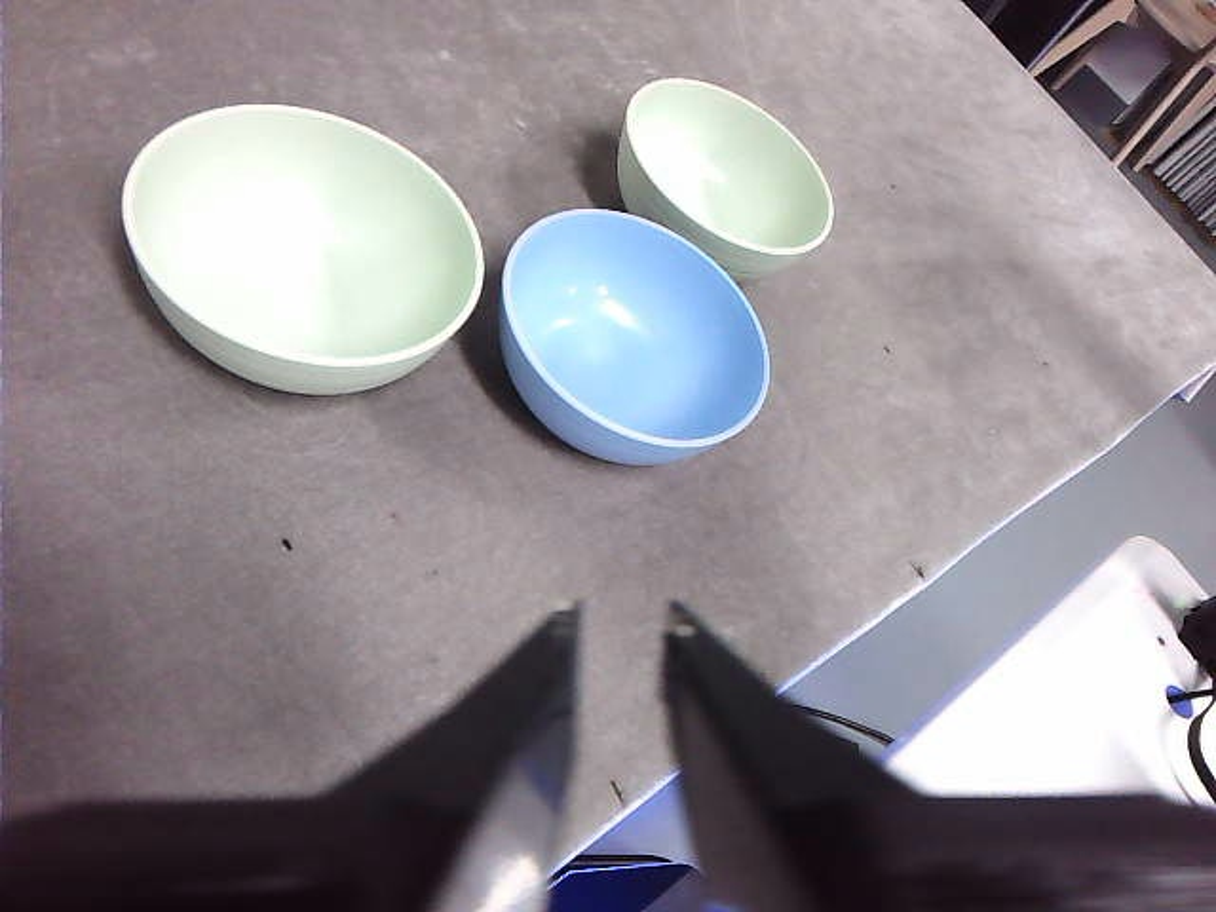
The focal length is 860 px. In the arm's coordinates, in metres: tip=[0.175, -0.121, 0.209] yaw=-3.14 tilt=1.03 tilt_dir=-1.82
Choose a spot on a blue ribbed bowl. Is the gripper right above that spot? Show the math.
Blue ribbed bowl: at (633, 331)
Where the gripper would land: (385, 873)
Error right in the picture ≈ 0.088 m
Error up in the picture ≈ 0.269 m
Picture right, in the arm's axes = (cos(yaw), sin(yaw)) = (cos(-3.14), sin(-3.14)) = (-1.000, -0.002)
Picture up, in the arm's axes = (-sin(yaw), cos(yaw)) = (0.002, -1.000)
Move = error right · picture right + error up · picture up = 0.088 · (-1.000, -0.002) + 0.269 · (0.002, -1.000) = (-0.087, -0.269) m
Target = tip + move = (0.175, -0.121) + (-0.087, -0.269) = (0.088, -0.390) m
Distance to move = √((-0.087)² + (-0.269)²) = 0.283 m
Lined up (within 0.02 m)? 0.283 ≥ 0.02, so no
